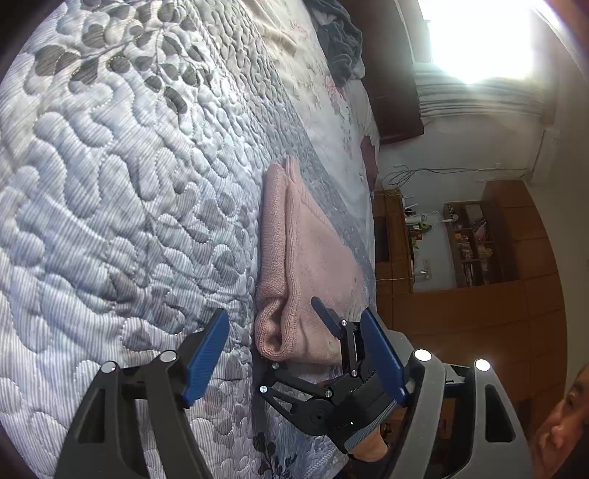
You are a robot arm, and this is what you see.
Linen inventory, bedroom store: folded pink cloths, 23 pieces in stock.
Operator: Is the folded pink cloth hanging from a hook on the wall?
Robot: No, the pink cloth is lying on the bed.
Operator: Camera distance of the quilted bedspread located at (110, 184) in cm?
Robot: 8.1
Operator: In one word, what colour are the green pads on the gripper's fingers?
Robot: Blue
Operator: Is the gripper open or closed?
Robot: It is open.
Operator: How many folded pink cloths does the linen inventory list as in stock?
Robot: The inventory lists 23 pieces in stock.
